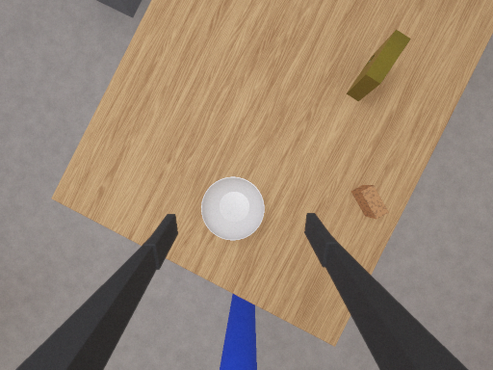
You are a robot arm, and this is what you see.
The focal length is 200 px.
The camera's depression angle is 88 deg.
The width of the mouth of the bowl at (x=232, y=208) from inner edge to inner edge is 10.8 cm.
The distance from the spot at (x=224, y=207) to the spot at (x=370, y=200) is 25.8 cm.
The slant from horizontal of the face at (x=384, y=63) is 0 deg.
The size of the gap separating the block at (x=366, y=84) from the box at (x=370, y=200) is 16.0 cm.
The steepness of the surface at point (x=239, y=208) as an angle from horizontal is 0 deg.
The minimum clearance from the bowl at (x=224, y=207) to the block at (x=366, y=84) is 24.9 cm.
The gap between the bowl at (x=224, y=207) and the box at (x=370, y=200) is 16.9 cm.
